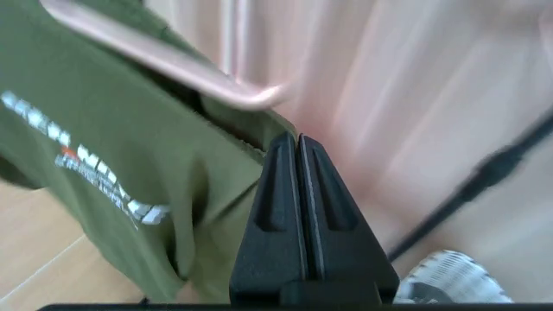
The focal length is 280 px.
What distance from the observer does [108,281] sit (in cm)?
90.3

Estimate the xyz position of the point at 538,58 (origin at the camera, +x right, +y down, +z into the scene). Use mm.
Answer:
(423, -160, 444)

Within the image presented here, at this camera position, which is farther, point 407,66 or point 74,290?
point 74,290

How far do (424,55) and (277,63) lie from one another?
33.5 centimetres

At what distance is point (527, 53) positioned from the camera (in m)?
0.447

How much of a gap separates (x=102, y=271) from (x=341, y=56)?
38.41 inches

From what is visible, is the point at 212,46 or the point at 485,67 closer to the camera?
the point at 485,67

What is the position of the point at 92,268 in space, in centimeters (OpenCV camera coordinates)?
(-59.9, 36.3, 91.9)

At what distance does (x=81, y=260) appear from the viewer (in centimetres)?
93.1

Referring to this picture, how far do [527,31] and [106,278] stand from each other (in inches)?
47.37

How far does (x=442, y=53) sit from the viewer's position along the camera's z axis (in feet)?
1.690

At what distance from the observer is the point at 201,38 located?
74.0 centimetres

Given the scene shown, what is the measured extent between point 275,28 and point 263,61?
0.099 m

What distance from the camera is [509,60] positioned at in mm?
467

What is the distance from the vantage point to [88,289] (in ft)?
2.899

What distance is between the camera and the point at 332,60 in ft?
2.114

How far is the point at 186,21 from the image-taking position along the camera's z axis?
2.400 ft

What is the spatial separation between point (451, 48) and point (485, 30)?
2.14 inches

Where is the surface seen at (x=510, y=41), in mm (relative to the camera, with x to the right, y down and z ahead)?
(381, -189, 448)

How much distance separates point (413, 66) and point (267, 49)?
337 millimetres
